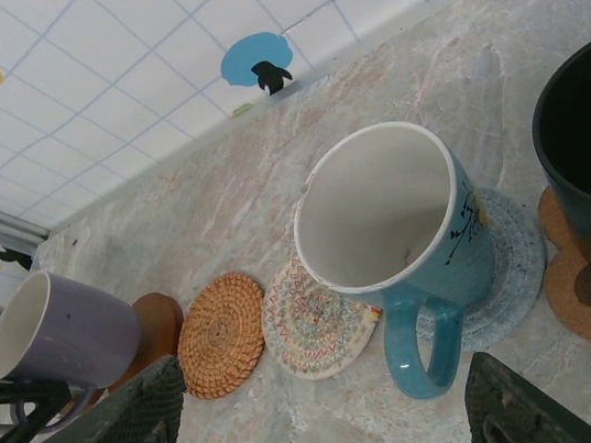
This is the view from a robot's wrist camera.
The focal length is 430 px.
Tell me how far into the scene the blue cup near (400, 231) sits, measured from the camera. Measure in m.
0.262 m
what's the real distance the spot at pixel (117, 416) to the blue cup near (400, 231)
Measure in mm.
216 mm
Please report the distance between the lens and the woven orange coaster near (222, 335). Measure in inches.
14.6 in
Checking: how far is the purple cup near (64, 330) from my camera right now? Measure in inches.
13.2 in
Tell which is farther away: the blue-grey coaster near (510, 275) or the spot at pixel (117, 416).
the blue-grey coaster near (510, 275)
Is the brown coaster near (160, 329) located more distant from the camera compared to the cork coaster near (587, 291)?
yep
